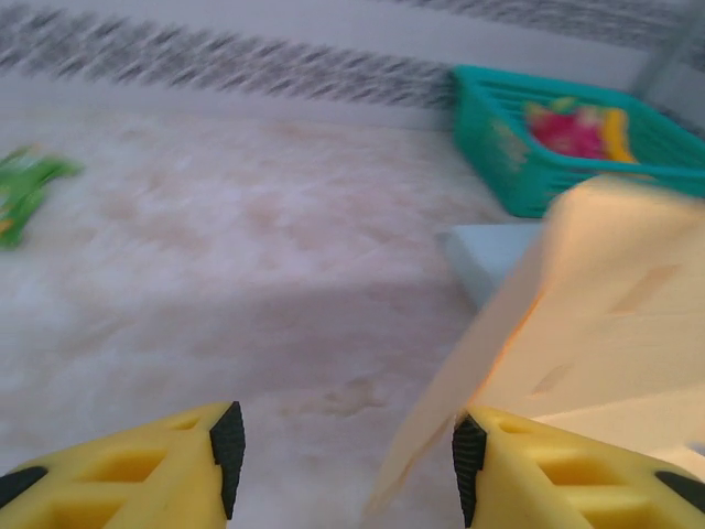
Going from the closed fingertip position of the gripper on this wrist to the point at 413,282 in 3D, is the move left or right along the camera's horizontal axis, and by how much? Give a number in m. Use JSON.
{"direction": "right", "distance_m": 0.066}

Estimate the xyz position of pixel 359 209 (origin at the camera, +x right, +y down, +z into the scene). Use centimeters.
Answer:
(1.6, -6.5, 48.9)

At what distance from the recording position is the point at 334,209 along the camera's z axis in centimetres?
47.8

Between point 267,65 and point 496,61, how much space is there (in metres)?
0.341

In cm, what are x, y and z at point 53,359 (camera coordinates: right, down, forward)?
(-19.4, 6.1, 28.6)

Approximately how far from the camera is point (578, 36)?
2.138 ft

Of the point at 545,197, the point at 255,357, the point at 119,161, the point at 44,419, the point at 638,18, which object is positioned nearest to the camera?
the point at 44,419

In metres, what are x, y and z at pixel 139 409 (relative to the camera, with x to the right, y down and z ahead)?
(-0.132, 0.090, 0.275)

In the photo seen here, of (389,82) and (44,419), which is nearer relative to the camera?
(44,419)

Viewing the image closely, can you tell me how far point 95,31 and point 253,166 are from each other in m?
0.219

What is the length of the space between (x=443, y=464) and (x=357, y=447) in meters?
0.061

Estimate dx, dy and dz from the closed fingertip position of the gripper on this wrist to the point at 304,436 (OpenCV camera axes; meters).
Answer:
(-0.028, 0.078, 0.193)

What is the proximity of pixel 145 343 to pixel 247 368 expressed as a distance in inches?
2.94

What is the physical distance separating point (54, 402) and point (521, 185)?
0.501 m

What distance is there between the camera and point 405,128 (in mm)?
674

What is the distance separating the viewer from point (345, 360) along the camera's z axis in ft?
1.110

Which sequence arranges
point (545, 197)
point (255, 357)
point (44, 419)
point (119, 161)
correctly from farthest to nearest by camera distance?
point (545, 197) > point (119, 161) > point (255, 357) > point (44, 419)

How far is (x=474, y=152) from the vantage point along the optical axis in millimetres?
613

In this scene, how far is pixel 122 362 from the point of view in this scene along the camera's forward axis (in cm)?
29.6

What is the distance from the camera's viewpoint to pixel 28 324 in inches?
11.80

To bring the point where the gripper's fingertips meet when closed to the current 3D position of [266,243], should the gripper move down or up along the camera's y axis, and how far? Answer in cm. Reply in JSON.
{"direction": "up", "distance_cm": 5.8}

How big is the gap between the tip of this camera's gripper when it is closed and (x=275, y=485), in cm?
19.8

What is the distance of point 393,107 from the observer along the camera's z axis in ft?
2.106

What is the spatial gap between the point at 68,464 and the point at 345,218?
0.418 metres

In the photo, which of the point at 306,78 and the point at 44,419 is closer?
the point at 44,419

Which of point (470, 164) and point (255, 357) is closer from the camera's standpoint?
point (255, 357)

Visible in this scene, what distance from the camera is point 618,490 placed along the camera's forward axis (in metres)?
0.058
